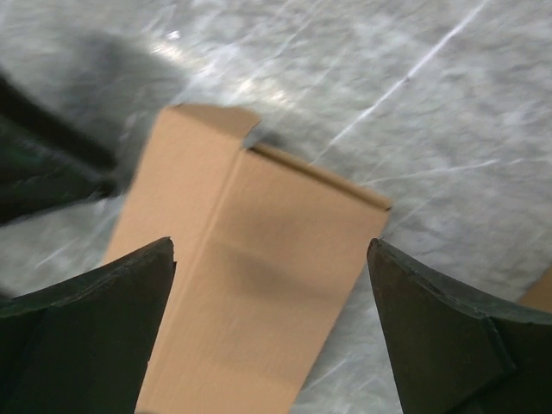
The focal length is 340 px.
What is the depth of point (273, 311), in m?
0.20
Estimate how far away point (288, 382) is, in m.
0.21
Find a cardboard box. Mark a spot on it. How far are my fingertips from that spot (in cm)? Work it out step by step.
Where the fingertips would meet: at (270, 247), depth: about 14.9 cm
Cardboard box: at (271, 232), depth: about 19.1 cm
Ahead = object depth - fingertip depth = 19.1 - 14.9 = 4.2 cm
Right of the fingertips: about -0.1 cm
Down from the fingertips: about -0.3 cm
Total distance = sqrt(ahead^2 + right^2 + down^2) = sqrt(4.2^2 + (-0.1)^2 + (-0.3)^2) = 4.2 cm
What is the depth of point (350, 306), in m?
0.26
